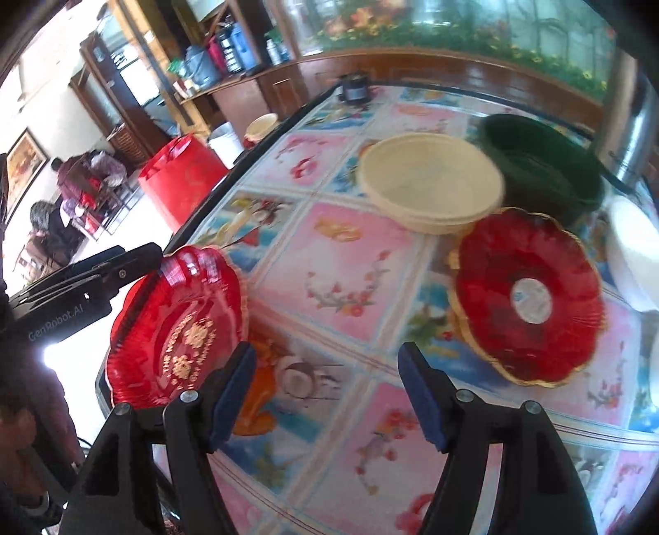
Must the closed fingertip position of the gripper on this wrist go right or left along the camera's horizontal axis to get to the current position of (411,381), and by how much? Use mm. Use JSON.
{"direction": "right", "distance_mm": 33}

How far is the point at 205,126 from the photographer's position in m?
1.588

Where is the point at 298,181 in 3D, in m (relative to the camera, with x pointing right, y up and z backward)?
(-0.037, 0.129, -0.316)

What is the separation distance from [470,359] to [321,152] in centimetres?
32.6

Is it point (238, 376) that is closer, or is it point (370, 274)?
point (238, 376)

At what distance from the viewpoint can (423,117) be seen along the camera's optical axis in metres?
0.340

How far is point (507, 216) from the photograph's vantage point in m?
0.183

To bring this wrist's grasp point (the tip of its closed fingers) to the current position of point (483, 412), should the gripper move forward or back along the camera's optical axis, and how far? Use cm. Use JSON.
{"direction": "back", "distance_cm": 6.6}

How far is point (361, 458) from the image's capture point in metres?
0.149

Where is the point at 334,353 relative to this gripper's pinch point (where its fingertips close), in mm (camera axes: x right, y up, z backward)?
(5, -23, -67)

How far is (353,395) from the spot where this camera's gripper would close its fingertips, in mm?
71

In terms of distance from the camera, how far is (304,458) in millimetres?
158

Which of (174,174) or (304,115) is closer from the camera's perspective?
(304,115)

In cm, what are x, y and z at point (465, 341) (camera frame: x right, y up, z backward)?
(10.7, -4.9, -17.2)

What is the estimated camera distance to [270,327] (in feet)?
0.728

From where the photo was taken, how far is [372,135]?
0.336 metres

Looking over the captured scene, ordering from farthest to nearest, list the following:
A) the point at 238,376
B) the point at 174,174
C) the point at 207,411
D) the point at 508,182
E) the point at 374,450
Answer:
1. the point at 174,174
2. the point at 508,182
3. the point at 374,450
4. the point at 238,376
5. the point at 207,411

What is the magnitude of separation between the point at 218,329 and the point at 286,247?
11.0cm

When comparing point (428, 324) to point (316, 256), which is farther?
point (316, 256)

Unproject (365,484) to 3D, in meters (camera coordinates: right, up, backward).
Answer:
(0.028, -0.149, -0.137)

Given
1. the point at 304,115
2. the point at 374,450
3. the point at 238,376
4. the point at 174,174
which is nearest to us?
the point at 238,376

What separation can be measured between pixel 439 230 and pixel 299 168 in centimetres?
22.0

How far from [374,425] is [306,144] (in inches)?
15.17

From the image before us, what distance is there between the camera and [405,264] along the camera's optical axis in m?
0.218

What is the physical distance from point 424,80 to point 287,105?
0.764m

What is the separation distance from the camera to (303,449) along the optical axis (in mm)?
161

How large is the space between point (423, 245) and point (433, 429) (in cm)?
18.2
